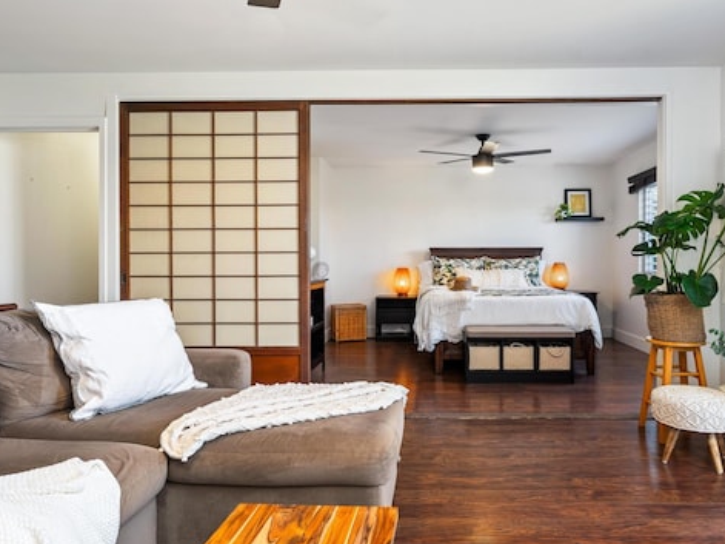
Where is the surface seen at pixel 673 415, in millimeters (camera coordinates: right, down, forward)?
(1568, 722, 2715)

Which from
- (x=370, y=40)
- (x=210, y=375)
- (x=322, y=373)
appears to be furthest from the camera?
(x=322, y=373)

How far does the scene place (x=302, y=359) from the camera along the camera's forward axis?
3.73 meters

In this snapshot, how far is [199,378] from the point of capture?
2599 millimetres

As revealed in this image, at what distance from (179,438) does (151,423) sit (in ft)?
0.73

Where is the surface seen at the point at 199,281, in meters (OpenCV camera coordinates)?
(-1.16, 0.06, 3.76)

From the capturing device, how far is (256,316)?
3755 mm

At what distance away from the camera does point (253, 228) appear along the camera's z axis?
3.74m

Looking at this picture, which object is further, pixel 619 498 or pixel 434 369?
pixel 434 369

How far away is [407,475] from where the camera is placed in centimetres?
264

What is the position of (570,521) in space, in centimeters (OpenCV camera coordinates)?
(84, 101, 217)

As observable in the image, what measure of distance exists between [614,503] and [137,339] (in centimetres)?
217

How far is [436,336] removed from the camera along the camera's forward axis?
4939 millimetres

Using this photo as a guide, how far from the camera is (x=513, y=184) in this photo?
23.8 ft

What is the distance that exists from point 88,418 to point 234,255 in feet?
6.11

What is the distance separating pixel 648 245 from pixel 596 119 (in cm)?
213

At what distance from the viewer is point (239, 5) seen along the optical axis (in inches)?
105

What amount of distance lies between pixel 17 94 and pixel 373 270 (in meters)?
4.65

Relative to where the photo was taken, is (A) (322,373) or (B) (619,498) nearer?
(B) (619,498)

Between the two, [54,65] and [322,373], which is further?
[322,373]

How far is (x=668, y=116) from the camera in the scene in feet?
11.6

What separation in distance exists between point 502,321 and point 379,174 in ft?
10.3

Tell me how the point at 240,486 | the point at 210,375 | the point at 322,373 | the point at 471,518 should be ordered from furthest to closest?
the point at 322,373, the point at 210,375, the point at 471,518, the point at 240,486
